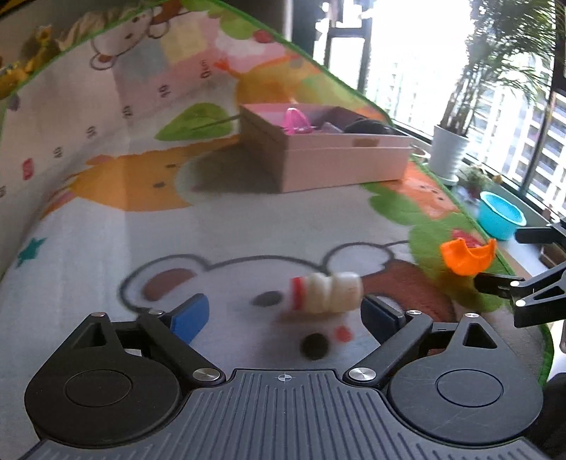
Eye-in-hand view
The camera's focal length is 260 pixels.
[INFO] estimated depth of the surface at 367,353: 14.6 cm
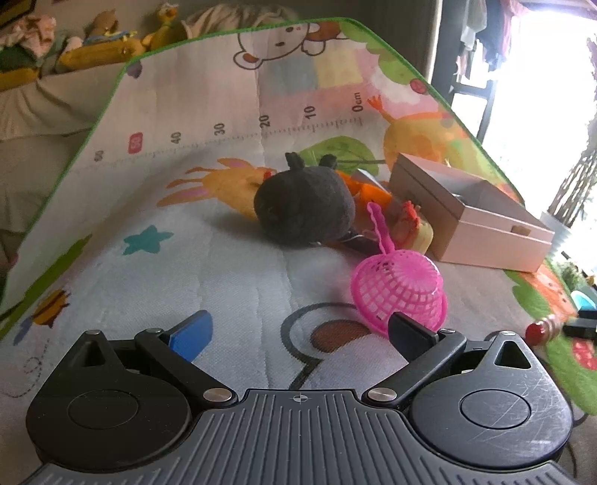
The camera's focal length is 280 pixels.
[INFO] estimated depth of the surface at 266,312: 17.7 cm
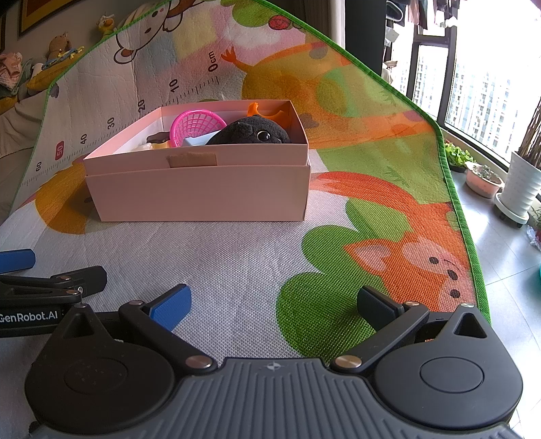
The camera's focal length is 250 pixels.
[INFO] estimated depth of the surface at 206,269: 17.0 cm
